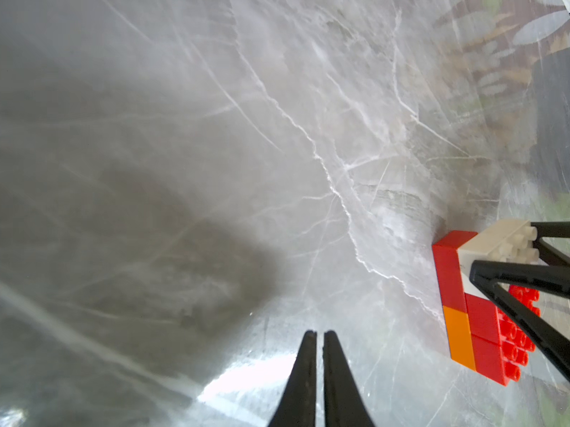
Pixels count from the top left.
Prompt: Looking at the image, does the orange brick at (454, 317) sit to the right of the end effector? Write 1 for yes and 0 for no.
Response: 1

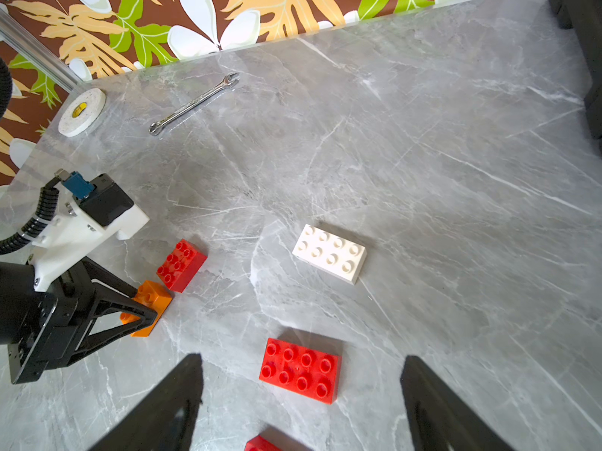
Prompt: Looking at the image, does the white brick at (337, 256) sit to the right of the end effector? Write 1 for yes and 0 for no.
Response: 1

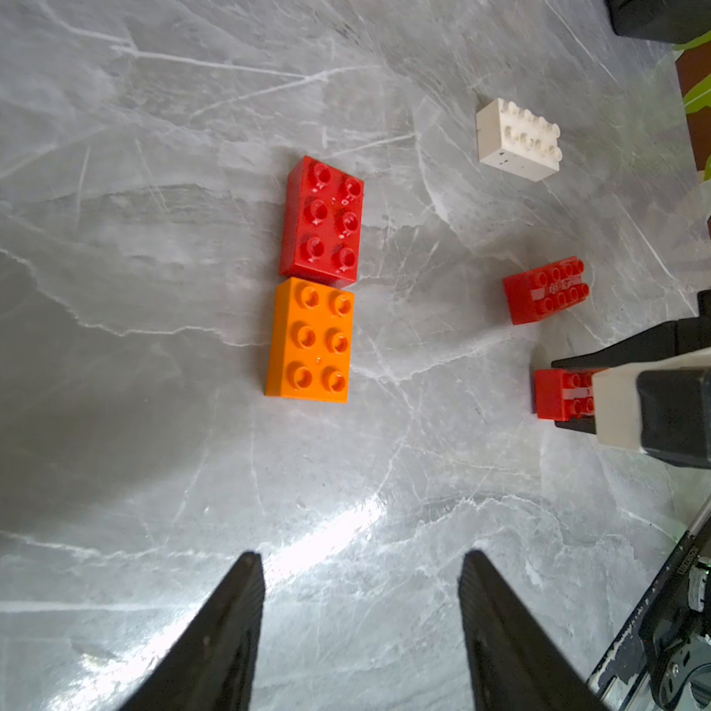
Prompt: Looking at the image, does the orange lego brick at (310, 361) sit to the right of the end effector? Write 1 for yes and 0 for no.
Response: 0

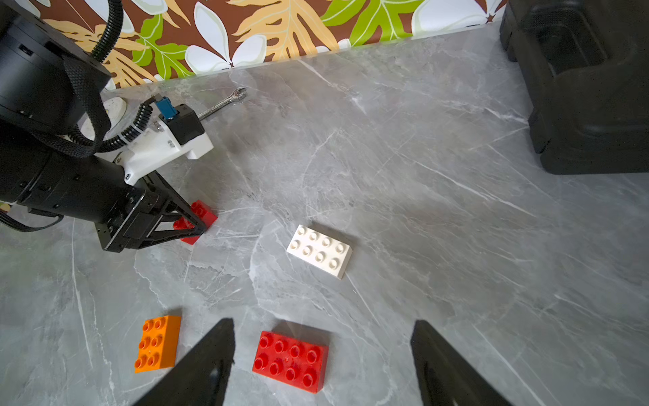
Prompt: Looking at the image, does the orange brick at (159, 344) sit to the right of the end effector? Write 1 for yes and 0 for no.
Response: 0

